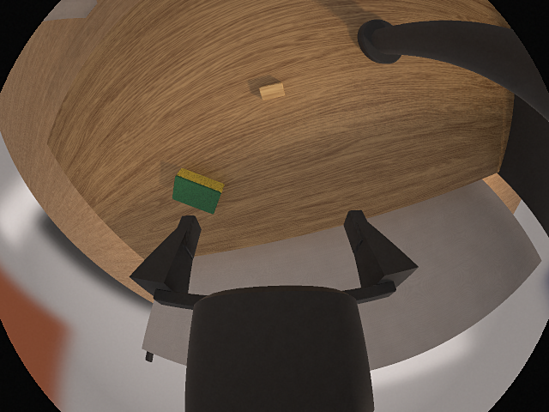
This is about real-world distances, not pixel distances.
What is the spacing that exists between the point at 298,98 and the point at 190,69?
0.21 meters

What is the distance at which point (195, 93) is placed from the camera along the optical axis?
28.2 cm

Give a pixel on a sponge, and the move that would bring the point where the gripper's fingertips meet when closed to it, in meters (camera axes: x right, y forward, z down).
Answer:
(196, 190), offset (-0.173, 0.279, -0.043)

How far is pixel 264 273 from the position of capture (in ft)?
2.04

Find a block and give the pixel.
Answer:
[272, 91]

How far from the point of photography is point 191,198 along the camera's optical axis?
404 millimetres

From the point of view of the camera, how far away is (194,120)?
12.55 inches

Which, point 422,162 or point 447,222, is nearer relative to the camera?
point 422,162

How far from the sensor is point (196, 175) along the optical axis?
0.40 m

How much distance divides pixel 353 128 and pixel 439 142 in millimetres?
265

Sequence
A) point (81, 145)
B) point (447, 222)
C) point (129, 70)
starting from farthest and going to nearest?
point (447, 222), point (81, 145), point (129, 70)

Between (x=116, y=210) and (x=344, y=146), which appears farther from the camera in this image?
(x=116, y=210)

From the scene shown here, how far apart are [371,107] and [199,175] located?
0.40 metres

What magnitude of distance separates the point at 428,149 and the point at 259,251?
66.2 cm

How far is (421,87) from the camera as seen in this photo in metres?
0.24

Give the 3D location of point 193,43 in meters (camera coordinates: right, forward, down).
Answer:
(-0.144, 0.214, -0.289)

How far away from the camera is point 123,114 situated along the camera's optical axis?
0.29 metres

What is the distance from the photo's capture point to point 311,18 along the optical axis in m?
0.19

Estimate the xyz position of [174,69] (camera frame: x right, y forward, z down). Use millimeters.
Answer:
(-187, 243, -257)
